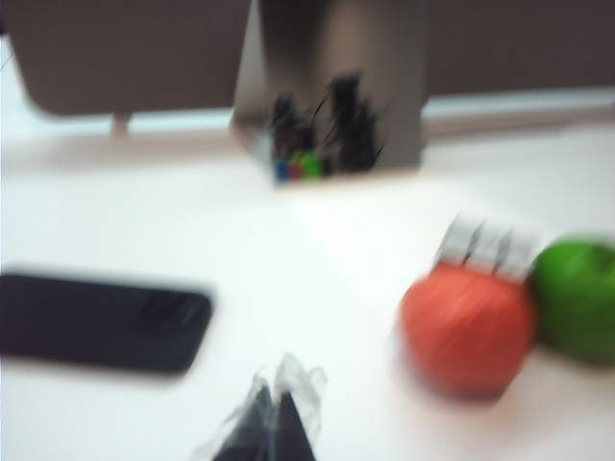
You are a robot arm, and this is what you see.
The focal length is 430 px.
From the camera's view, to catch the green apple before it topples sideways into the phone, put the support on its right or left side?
left

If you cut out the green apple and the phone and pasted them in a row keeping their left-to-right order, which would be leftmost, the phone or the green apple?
the phone

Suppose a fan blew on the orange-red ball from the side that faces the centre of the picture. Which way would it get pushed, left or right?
right

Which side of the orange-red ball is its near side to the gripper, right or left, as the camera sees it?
left

